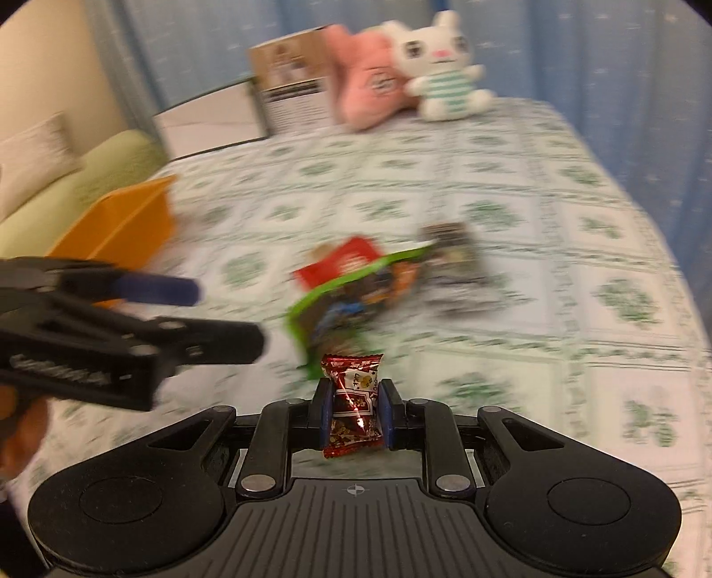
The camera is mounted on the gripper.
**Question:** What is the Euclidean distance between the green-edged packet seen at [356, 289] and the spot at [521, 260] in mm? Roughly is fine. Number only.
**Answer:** 128

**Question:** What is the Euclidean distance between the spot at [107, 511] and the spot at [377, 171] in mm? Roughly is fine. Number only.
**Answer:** 367

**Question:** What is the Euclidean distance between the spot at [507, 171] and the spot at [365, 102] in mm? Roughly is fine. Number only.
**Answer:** 255

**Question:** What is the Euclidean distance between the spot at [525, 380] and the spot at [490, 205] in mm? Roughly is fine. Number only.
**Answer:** 173

